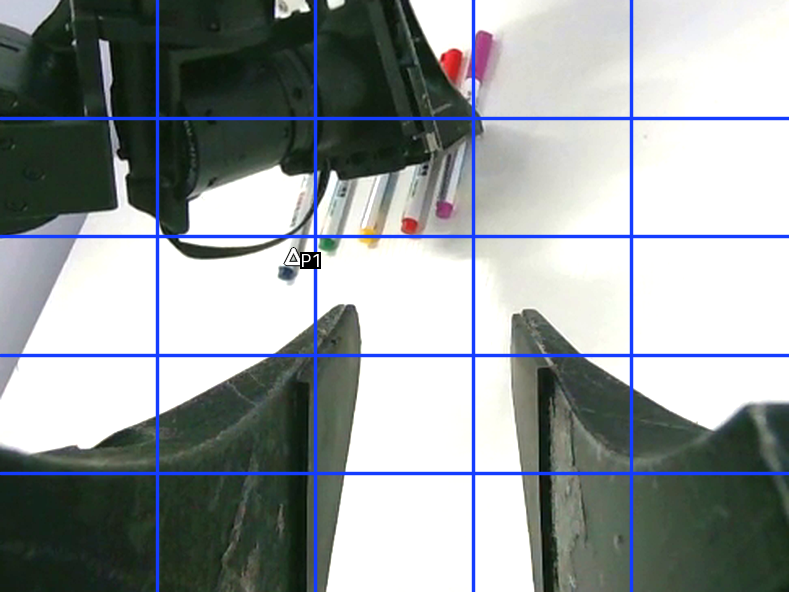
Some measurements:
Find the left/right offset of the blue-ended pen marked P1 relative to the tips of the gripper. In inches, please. Left 4.6 inches.
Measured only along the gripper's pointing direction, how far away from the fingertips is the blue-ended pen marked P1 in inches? 8.0 inches.
